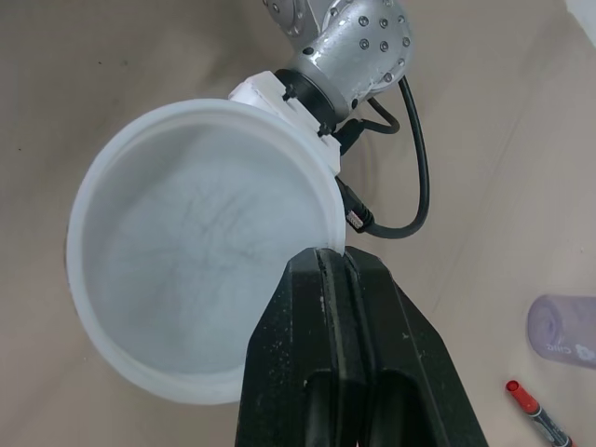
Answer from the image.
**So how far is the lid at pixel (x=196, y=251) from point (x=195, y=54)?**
17.9 cm

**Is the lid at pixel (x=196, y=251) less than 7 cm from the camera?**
nope

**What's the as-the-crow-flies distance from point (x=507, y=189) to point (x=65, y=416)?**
40.8 cm

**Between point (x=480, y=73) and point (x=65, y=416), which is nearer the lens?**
point (x=65, y=416)

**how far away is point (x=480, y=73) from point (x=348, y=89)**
25.0 cm

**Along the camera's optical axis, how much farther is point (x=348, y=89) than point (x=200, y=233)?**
8.2 cm

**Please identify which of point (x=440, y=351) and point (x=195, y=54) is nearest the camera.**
point (x=440, y=351)

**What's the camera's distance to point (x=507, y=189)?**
37.2 cm

